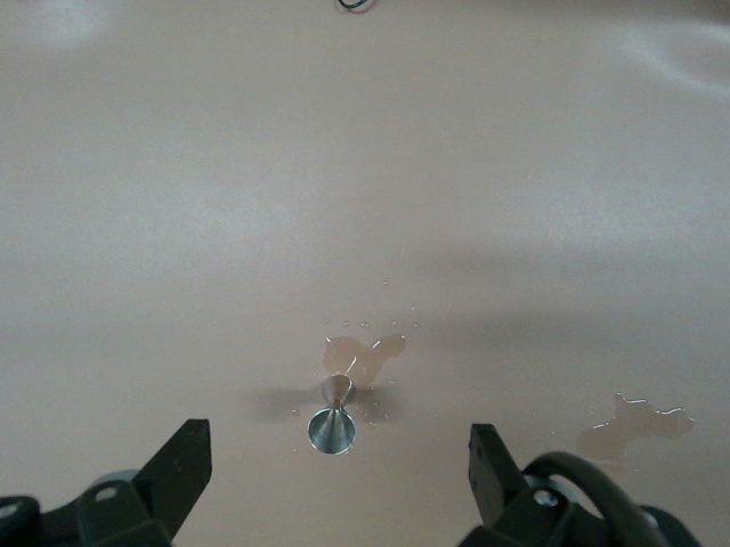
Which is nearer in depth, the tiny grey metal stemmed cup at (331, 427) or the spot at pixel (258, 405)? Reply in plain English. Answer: The tiny grey metal stemmed cup at (331, 427), by the look of it.
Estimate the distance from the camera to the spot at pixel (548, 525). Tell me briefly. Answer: 9.6 centimeters from the camera.
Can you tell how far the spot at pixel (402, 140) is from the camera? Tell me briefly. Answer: It's about 51.8 centimeters away.
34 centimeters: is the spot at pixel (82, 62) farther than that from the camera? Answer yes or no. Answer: yes
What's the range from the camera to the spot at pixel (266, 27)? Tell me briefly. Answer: About 50.4 centimeters from the camera.
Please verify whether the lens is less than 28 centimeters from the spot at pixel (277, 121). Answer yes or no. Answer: no
